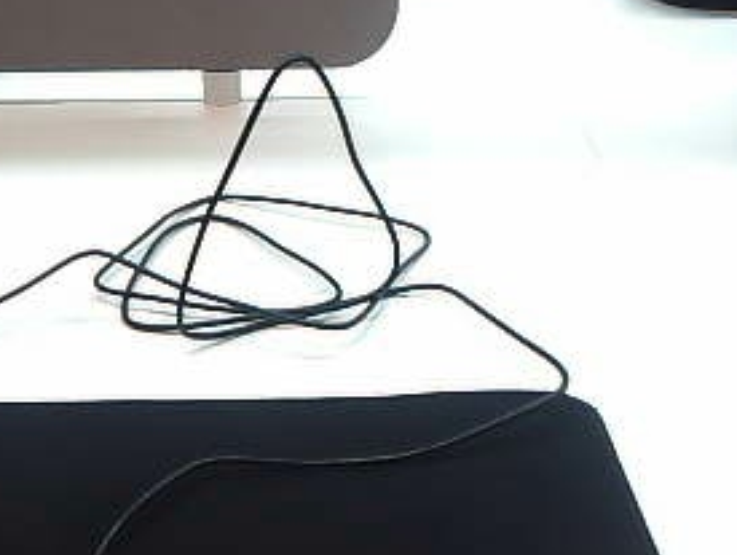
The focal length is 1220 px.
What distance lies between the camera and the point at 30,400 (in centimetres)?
41.6

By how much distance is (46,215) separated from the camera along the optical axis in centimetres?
56.8

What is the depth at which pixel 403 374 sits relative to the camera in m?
0.44

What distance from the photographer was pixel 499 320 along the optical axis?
0.48 meters

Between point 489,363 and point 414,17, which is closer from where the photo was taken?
point 489,363

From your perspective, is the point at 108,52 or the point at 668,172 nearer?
the point at 668,172

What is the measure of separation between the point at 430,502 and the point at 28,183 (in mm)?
322

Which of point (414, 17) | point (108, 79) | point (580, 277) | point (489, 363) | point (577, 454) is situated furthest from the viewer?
point (414, 17)

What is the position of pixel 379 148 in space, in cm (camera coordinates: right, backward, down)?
(0.5, -65.1, -6.8)

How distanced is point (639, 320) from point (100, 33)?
360 millimetres

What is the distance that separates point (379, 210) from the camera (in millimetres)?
578

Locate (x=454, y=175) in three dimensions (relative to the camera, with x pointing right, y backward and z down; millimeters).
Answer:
(42, -616, -50)

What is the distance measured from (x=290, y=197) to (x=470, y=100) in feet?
0.56

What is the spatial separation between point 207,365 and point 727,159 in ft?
1.04

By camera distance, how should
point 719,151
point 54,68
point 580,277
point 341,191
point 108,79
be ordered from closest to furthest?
point 580,277 < point 341,191 < point 719,151 < point 54,68 < point 108,79

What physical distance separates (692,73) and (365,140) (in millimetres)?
220

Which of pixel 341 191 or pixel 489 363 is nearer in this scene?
pixel 489 363

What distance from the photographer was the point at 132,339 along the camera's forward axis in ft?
1.52

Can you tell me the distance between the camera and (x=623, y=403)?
0.43 m

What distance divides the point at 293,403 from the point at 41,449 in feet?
0.28

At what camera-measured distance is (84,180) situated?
607mm

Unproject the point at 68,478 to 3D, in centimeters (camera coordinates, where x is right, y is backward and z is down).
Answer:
(-9.4, -37.4, 6.3)

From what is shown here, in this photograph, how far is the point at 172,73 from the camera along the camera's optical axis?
76.7cm
